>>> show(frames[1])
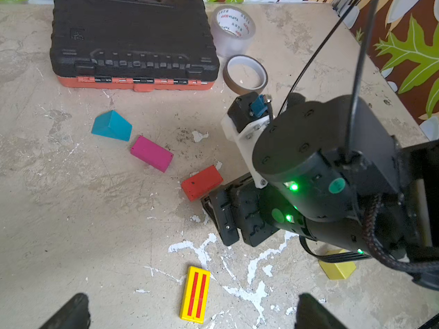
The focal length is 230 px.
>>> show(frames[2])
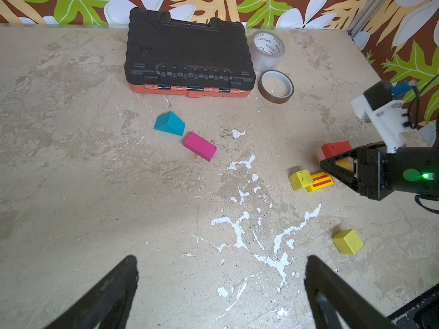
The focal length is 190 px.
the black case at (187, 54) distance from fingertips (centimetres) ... 39.5
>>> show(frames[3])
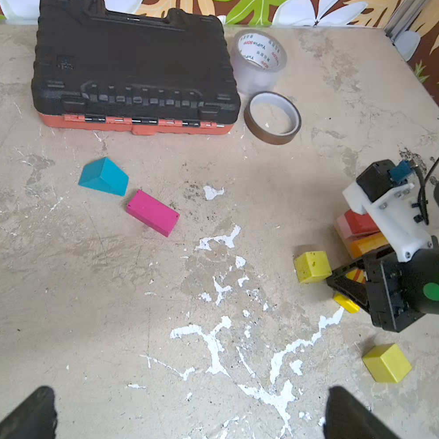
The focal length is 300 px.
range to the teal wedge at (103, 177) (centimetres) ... 35.3
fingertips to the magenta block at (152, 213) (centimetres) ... 28.1
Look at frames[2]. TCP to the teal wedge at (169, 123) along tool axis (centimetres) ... 28.5
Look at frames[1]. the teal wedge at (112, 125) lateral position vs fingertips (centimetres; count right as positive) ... -11.5
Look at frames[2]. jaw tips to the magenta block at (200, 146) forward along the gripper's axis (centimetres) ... 27.2
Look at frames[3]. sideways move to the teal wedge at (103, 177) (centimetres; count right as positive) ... -9.9
